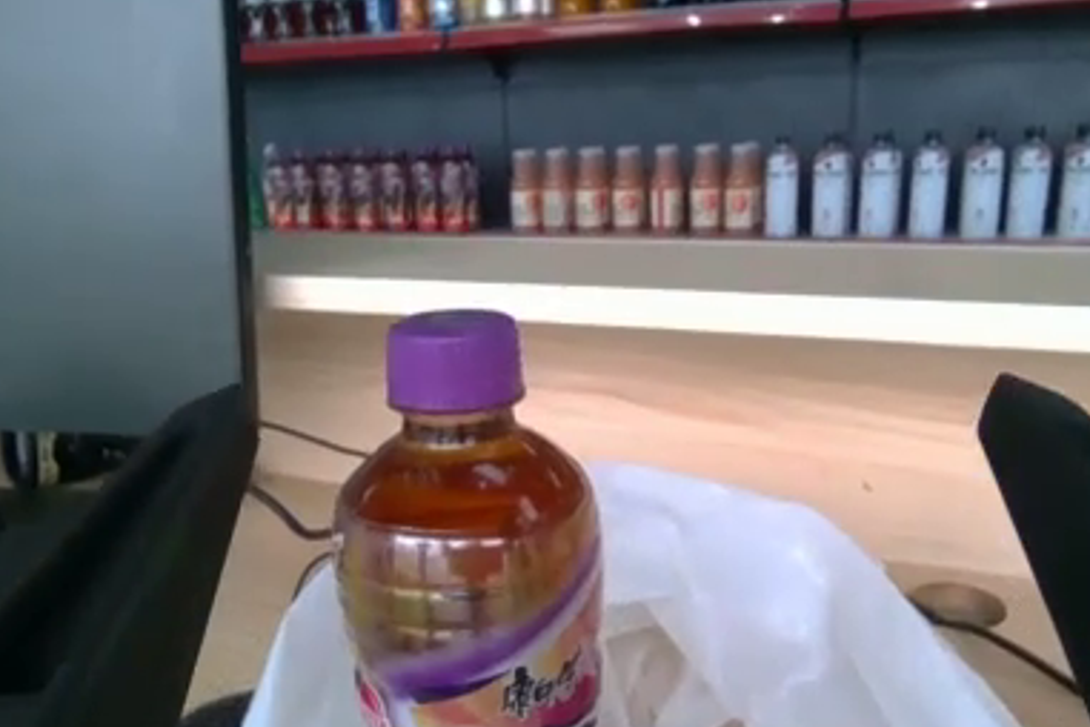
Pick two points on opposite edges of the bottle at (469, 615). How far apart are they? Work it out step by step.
Real size: about 6.1 cm
Endpoints: (345, 618), (600, 613)
Apparent size = sqrt((600 - 345)^2 + (618 - 613)^2) = 255 px
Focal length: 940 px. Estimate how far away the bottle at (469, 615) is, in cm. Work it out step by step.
Distance = focal length * real size / apparent size = 940 * 6.1 / 255 = 22.5 cm
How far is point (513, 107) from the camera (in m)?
2.093
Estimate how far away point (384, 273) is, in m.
0.523
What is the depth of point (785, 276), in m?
0.462
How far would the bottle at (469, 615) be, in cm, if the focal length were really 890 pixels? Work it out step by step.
Distance = focal length * real size / apparent size = 890 * 6.1 / 255 = 21.3 cm
